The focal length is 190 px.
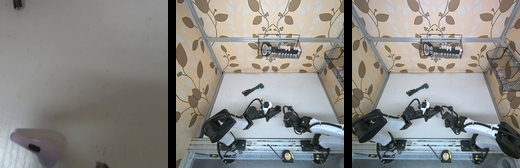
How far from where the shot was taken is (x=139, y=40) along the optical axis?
5.08 inches

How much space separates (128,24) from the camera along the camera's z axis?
0.421 ft

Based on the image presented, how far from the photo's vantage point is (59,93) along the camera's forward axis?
12.8 cm

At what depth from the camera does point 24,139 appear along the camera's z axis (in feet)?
0.394

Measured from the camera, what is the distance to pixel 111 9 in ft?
0.419

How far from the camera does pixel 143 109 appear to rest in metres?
0.130

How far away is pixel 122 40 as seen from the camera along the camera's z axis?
128 millimetres

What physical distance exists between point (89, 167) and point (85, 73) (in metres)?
0.055

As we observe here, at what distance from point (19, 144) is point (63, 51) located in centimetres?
6.3

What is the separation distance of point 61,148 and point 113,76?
0.055 meters

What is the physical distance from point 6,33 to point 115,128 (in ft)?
0.302

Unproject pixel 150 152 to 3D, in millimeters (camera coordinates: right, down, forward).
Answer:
(38, 37, 131)

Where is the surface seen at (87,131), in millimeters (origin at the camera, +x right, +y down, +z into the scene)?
(1, 27, 129)

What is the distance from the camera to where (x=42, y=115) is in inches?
5.02

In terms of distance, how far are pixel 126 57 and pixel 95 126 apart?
0.045 metres

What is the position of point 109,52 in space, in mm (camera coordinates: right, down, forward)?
(15, -19, 128)

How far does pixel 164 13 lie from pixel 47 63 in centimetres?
7.9

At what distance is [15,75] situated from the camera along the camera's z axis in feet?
0.412
